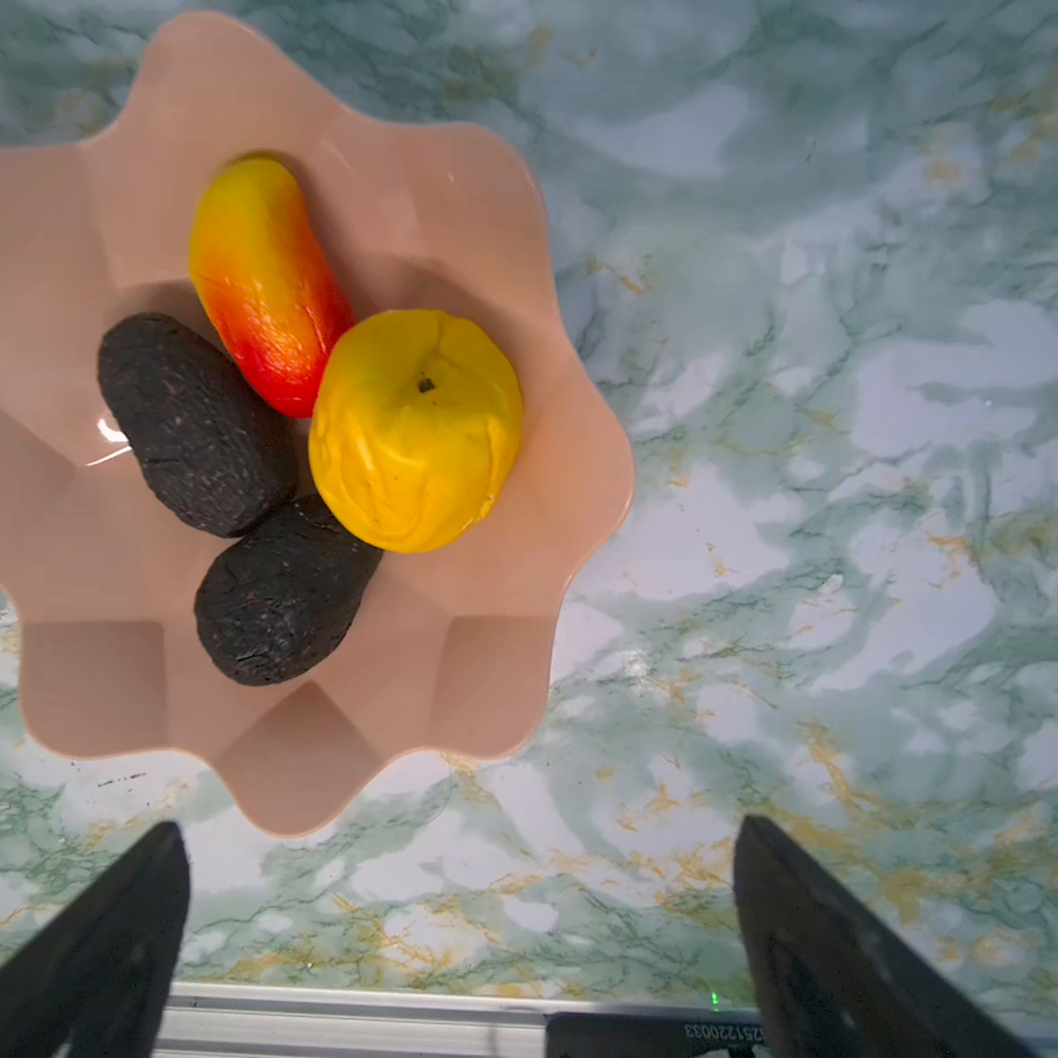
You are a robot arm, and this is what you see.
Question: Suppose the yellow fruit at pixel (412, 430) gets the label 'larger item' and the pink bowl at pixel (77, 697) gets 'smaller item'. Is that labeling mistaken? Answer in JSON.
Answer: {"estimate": "yes"}

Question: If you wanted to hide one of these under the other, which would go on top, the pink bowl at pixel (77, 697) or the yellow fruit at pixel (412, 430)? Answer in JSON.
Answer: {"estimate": "the pink bowl"}

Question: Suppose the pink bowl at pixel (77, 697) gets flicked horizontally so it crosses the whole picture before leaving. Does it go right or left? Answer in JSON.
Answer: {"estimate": "right"}

